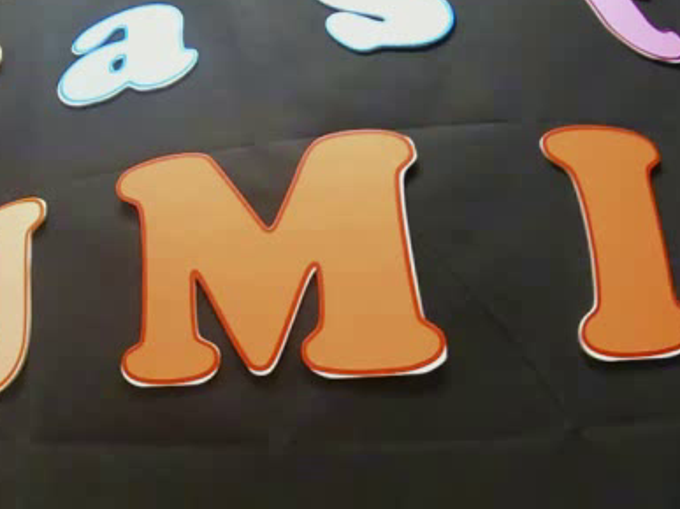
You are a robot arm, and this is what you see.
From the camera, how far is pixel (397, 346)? about 21.4 in
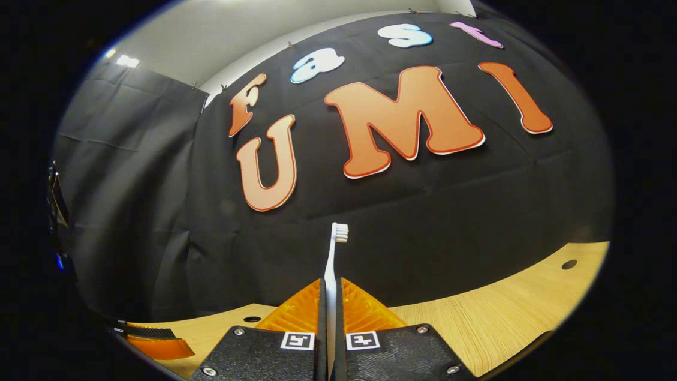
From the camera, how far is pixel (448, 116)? about 14.0 in
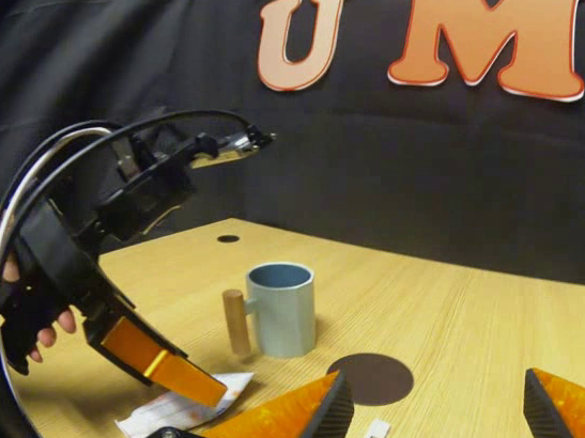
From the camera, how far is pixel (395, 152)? about 24.1 in
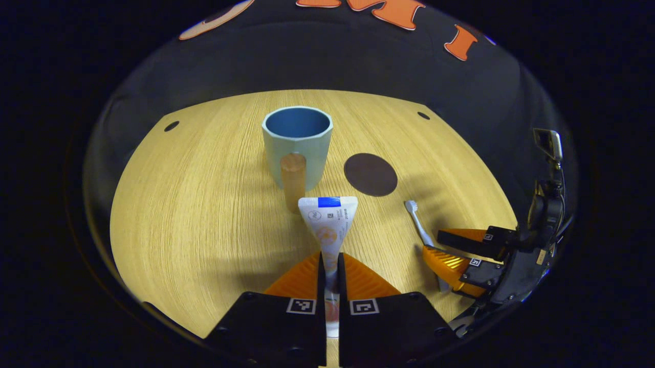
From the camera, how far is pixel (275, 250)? about 7.1 in
